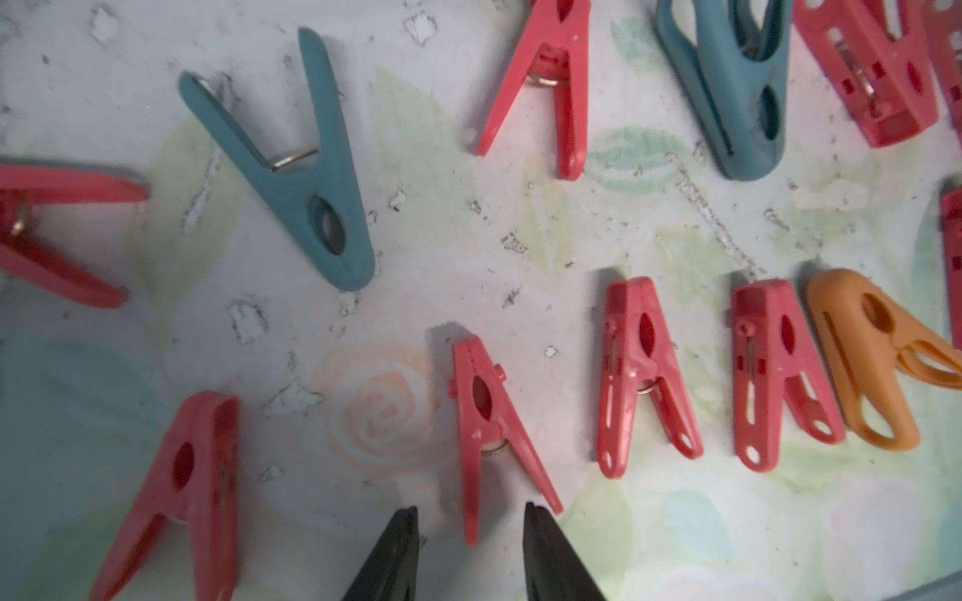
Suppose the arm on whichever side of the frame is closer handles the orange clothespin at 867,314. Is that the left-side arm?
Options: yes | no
no
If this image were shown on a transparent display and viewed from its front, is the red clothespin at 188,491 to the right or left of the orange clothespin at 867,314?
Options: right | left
left
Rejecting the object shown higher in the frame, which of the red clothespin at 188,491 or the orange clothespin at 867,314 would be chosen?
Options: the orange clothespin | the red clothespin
the red clothespin
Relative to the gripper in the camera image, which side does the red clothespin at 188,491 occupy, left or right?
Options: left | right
left
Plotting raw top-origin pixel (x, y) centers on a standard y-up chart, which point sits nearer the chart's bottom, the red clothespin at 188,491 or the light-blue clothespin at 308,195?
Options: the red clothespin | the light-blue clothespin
the light-blue clothespin
